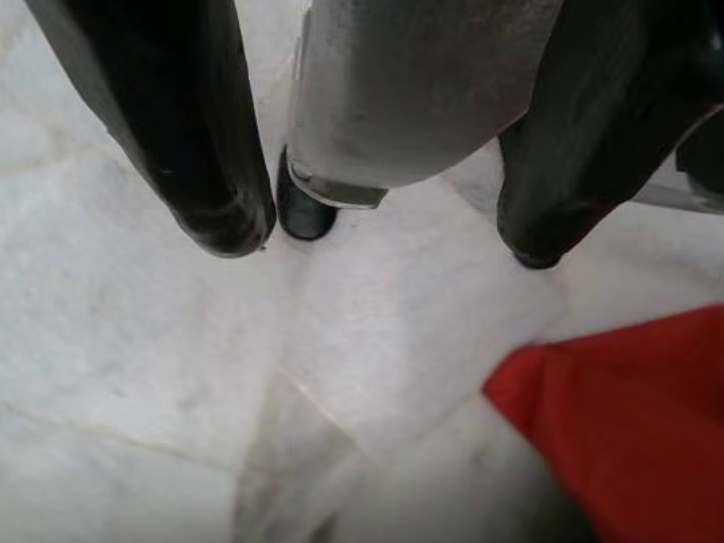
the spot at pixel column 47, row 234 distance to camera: 571 mm
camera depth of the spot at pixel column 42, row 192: 569 mm
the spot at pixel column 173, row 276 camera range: 586 mm
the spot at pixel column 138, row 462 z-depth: 583 mm
